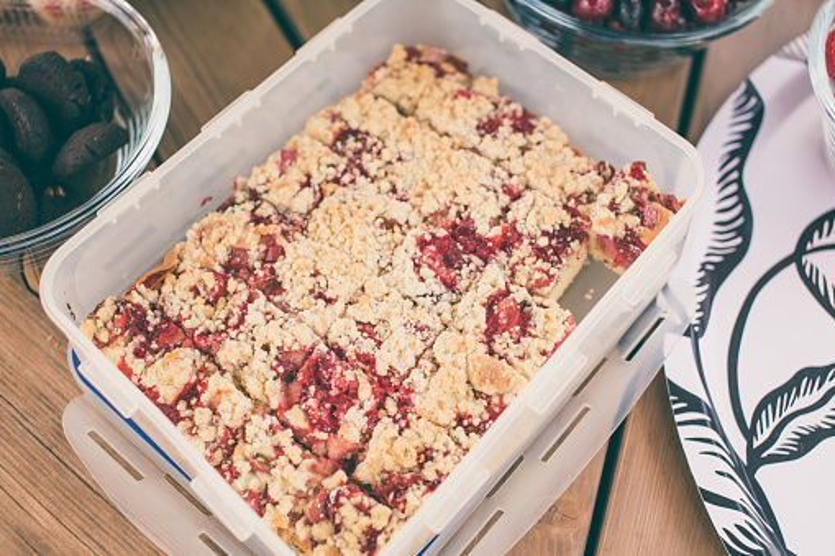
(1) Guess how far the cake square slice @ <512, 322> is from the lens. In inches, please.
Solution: 21.6
